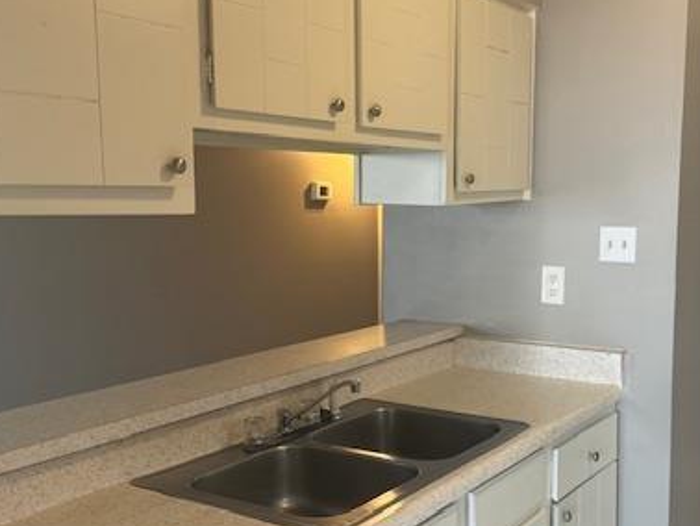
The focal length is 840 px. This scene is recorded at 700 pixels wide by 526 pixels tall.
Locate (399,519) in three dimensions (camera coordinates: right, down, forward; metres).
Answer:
(0.09, 0.47, 1.51)

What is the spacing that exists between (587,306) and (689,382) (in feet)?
1.35

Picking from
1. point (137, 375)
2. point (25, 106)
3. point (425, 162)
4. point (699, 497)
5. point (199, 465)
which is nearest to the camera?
point (25, 106)

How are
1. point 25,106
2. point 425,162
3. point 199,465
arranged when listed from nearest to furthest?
point 25,106 < point 199,465 < point 425,162

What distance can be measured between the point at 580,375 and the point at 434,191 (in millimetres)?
774

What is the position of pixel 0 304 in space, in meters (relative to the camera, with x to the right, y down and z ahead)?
(-1.29, 0.16, 3.25)

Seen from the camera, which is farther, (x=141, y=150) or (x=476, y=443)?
(x=476, y=443)

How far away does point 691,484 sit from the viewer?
2.65 m

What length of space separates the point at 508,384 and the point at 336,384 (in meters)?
0.60

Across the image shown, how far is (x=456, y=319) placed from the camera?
2.82 metres

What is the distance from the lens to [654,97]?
7.86ft

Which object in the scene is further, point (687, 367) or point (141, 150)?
point (687, 367)

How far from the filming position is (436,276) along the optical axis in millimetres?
2861

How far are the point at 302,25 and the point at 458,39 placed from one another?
0.64 meters

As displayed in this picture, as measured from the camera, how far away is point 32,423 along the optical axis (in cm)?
168

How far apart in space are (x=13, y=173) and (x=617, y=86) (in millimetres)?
1801

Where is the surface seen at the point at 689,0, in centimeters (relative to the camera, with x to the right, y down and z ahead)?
(98, -76, 235)

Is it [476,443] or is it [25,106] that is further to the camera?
[476,443]

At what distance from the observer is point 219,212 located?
12.6 feet

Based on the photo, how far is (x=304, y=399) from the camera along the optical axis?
2.12 metres

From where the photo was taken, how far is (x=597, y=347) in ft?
8.28

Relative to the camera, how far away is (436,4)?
2142 millimetres

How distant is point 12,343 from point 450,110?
1986mm
